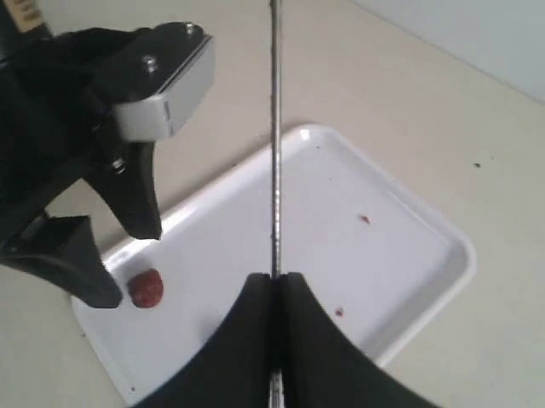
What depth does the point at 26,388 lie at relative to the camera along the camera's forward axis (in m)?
0.284

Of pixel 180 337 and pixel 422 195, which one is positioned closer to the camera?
pixel 180 337

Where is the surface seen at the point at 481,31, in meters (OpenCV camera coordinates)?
(0.201, -0.148, 0.404)

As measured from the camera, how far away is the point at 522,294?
0.307 meters

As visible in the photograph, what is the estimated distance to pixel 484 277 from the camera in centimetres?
31.5

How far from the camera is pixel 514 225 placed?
1.102ft

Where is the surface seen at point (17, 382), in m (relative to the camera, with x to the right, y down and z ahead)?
(-0.171, 0.133, 0.285)

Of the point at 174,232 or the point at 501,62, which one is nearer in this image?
the point at 174,232

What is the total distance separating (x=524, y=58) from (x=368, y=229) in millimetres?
222

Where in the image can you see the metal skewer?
(274,127)

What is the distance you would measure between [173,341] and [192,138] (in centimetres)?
17.8

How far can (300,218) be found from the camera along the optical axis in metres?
0.343

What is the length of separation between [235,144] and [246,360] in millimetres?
317

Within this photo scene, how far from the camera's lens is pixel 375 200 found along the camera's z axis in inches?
13.77

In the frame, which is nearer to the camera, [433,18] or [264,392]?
[264,392]

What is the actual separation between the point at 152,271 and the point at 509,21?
373mm

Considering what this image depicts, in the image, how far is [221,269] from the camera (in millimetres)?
322

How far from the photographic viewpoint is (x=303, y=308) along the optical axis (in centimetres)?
9.4
